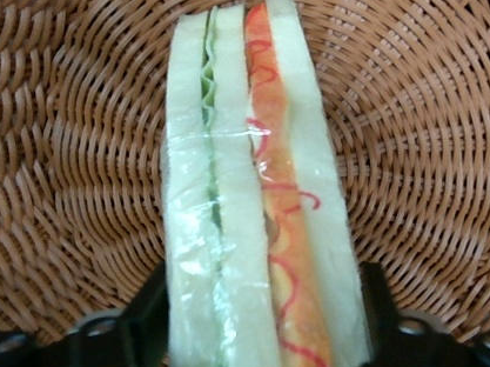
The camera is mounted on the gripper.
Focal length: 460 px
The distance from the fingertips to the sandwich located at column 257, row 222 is 5.0 cm.
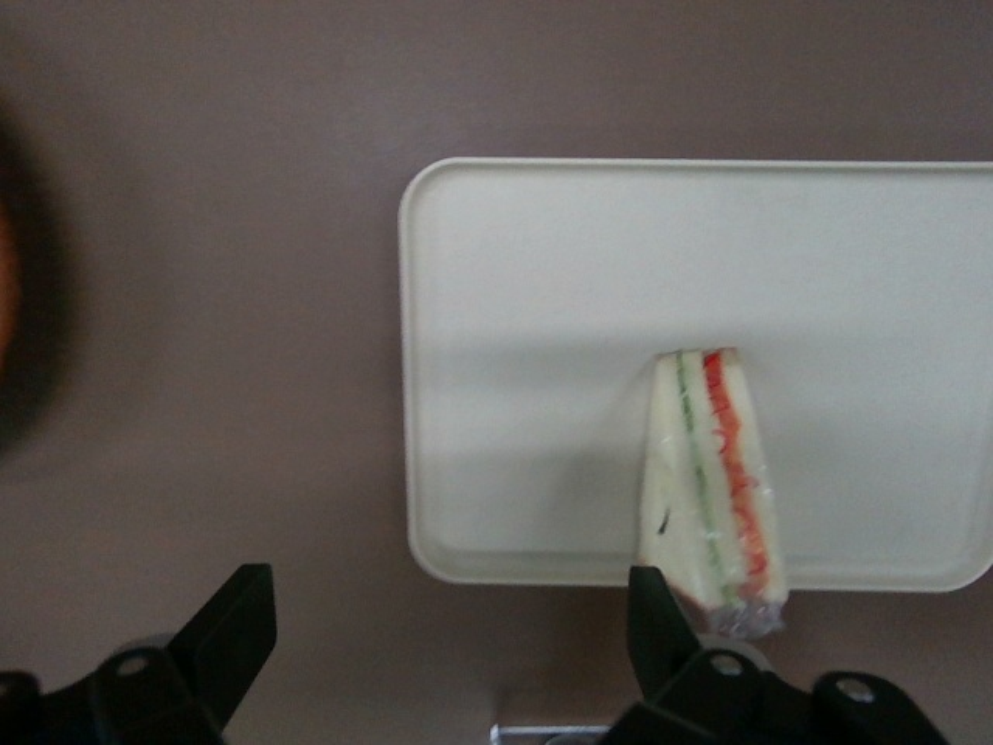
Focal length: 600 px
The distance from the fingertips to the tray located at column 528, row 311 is 22.1 cm.
